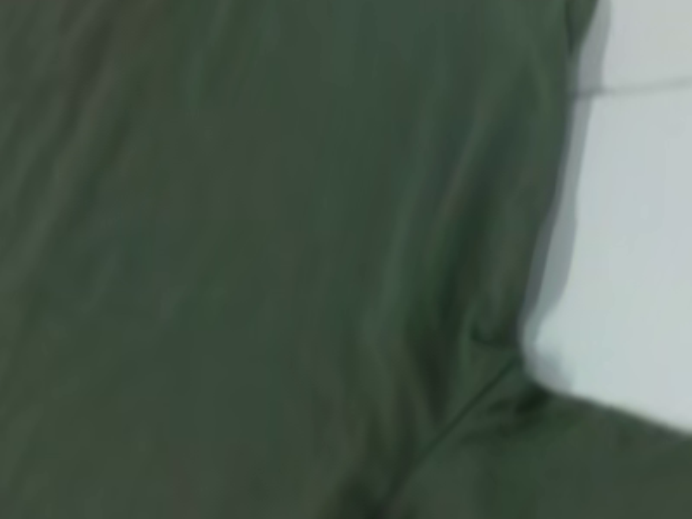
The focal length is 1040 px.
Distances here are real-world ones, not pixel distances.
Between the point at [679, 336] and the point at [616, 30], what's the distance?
131 millimeters
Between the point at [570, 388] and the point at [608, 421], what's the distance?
16 millimeters
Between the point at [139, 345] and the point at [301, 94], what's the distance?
123 millimeters
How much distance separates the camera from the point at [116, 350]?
401 millimeters
